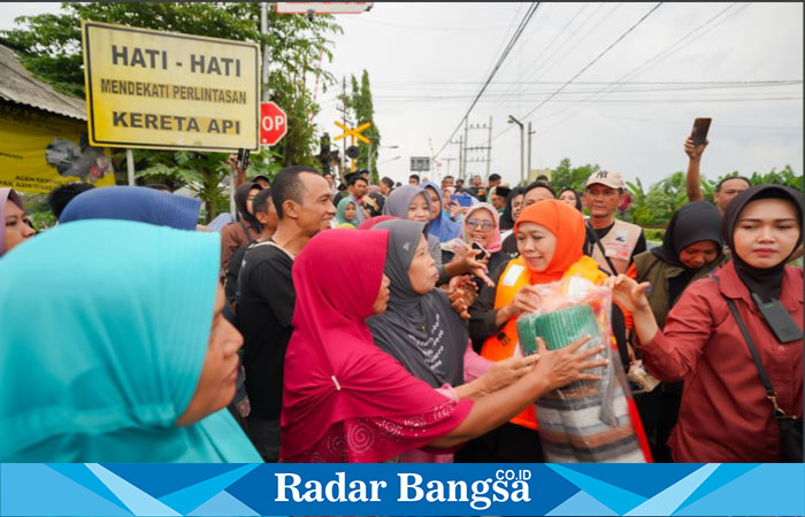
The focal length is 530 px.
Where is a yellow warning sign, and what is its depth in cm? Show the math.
Location: (169, 90)
Edges: (84, 74), (259, 108)
Apparent span = sqrt((259 - 84)**2 + (108 - 74)**2) = 178 px
Real span ~ 117.1 cm
Distance from the camera = focal length * real span / apparent span = 530 * 117.1 / 178 = 348.7 cm
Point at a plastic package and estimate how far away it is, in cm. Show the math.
Location: (582, 401)
Edges: (561, 282), (598, 461)
Apparent span = sqrt((598 - 561)**2 + (461 - 282)**2) = 183 px
Real span ~ 51.3 cm
Distance from the camera = focal length * real span / apparent span = 530 * 51.3 / 183 = 148.6 cm
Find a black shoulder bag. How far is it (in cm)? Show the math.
Location: (771, 394)
Edges: (715, 277), (800, 461)
Apparent span = sqrt((800 - 715)**2 + (461 - 277)**2) = 203 px
Real span ~ 56.1 cm
Distance from the camera = focal length * real span / apparent span = 530 * 56.1 / 203 = 146.5 cm
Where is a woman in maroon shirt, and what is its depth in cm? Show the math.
Location: (720, 339)
Edges: (706, 461), (764, 185)
Apparent span = sqrt((764 - 706)**2 + (461 - 185)**2) = 282 px
Real span ~ 83.8 cm
Distance from the camera = focal length * real span / apparent span = 530 * 83.8 / 282 = 157.5 cm
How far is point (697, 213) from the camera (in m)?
2.305
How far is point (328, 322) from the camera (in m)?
1.535
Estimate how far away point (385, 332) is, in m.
1.684
